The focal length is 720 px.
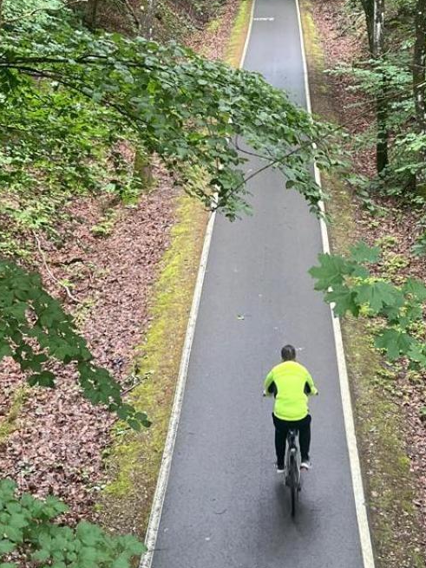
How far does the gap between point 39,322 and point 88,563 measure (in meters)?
1.70

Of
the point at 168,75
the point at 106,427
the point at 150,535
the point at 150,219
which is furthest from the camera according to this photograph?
the point at 150,219

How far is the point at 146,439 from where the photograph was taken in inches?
405

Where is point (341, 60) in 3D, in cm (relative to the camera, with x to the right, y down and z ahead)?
(471, -820, 2518)

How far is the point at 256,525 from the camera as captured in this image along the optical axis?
887 centimetres

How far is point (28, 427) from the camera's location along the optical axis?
10.5 metres

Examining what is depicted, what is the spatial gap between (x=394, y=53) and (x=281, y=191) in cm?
553

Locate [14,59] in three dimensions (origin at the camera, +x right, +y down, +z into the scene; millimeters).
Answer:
(-1246, -1410, 4334)

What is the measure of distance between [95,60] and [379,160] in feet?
44.6

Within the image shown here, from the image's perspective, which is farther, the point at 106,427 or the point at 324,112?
the point at 324,112

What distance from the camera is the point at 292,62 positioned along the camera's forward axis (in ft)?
83.8

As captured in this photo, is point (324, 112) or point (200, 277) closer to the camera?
point (200, 277)

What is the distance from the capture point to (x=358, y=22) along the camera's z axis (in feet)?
86.5

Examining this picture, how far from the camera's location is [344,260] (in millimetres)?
3909

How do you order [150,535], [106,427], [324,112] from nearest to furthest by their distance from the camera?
1. [150,535]
2. [106,427]
3. [324,112]

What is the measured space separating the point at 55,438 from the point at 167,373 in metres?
1.98

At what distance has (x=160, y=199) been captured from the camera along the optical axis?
1811 centimetres

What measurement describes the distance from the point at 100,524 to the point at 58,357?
4.63m

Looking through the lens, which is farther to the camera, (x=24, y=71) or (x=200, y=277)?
(x=200, y=277)

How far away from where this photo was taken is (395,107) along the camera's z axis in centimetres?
1572

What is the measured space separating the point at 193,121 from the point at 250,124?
751 mm

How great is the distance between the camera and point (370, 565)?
8.36 m

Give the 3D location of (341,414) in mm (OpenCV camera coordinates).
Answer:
(1819, 1757, 10610)
